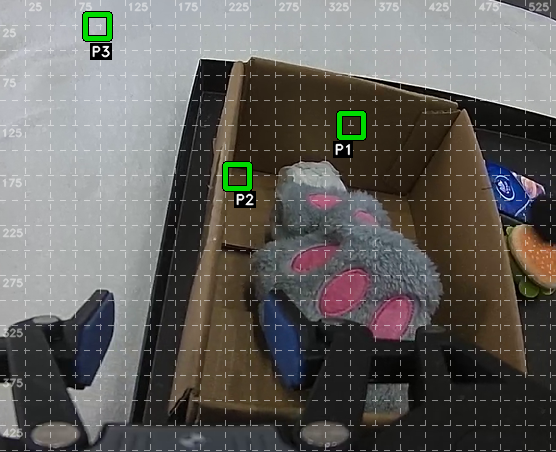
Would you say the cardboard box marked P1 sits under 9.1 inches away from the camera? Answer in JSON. {"estimate": false}
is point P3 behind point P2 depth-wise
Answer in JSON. {"estimate": true}
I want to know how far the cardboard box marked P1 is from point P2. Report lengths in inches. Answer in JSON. {"estimate_in": 3.4}
